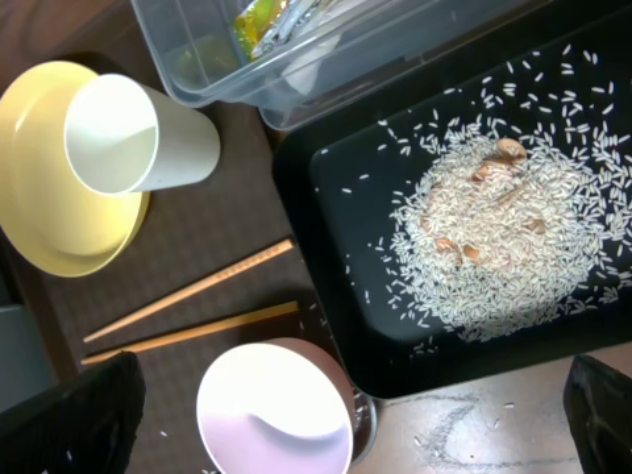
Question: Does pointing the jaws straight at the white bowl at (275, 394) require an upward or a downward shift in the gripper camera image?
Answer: down

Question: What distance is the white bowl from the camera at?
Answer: 34.0cm

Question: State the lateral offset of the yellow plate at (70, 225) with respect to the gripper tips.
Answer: left 25.9cm

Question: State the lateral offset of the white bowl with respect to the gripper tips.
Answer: left 6.0cm

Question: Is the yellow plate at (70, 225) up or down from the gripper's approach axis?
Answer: down

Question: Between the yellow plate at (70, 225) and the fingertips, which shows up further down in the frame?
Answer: the fingertips

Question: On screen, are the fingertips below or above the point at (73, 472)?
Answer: above

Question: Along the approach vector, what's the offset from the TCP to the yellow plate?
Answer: 28.6cm

